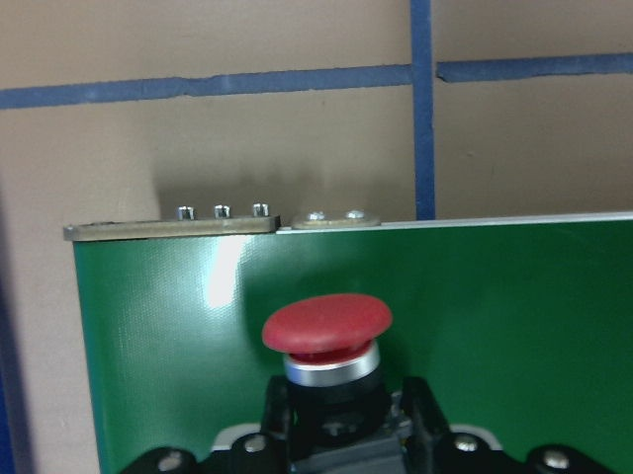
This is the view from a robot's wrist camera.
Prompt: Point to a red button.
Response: 326,324

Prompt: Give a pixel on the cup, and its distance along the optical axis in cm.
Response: This photo doesn't show any cup.

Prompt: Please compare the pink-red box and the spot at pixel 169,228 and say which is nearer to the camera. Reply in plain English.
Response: I can't answer that: there isn't a pink-red box in the photo.

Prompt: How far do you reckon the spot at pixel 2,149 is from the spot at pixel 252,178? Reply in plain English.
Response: Estimated: 13.1 centimeters.

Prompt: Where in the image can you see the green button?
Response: There isn't a green button in this view.

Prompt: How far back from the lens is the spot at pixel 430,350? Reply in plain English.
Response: I'd say 17.6 centimeters.

